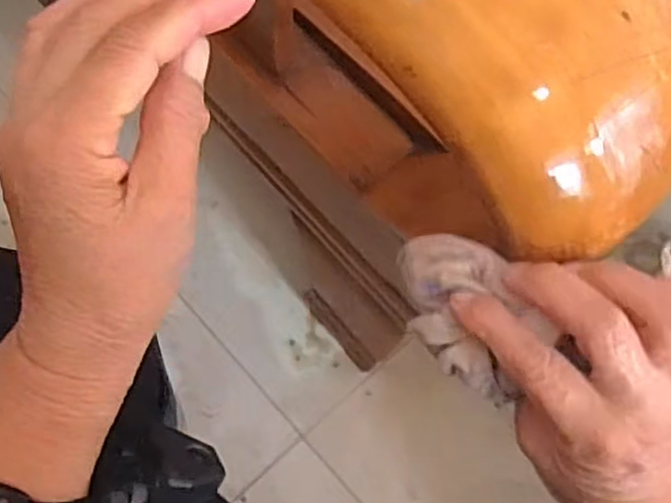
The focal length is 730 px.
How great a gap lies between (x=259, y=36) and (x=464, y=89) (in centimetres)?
27.6

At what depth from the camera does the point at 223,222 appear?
88.9 centimetres

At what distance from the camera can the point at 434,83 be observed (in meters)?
0.307

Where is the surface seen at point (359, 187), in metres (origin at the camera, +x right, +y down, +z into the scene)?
(0.015, -0.047, 0.549)

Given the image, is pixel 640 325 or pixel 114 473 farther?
pixel 640 325

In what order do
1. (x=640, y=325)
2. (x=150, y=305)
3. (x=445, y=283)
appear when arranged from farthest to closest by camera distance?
(x=445, y=283), (x=640, y=325), (x=150, y=305)

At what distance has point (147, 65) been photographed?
219 mm

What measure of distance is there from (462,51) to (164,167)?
0.445ft

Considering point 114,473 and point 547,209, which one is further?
point 547,209

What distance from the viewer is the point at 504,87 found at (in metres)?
0.300

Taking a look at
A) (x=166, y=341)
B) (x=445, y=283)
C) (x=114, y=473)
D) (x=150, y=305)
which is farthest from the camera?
(x=166, y=341)

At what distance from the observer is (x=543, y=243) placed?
0.336 m

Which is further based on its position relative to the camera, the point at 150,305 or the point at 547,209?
the point at 547,209

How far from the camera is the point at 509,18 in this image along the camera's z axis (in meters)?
0.299

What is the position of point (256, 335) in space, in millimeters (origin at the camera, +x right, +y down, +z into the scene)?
(-97, 100, 854)

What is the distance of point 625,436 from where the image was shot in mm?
319

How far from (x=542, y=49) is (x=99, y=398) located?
214mm

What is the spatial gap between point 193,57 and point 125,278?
7.9 cm

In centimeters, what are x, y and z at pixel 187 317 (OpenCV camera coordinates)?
(-17.6, 7.8, 83.3)

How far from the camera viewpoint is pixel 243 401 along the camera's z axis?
827mm

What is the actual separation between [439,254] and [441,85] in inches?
3.30

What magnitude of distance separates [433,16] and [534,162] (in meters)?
0.073

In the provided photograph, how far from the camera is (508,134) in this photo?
307mm
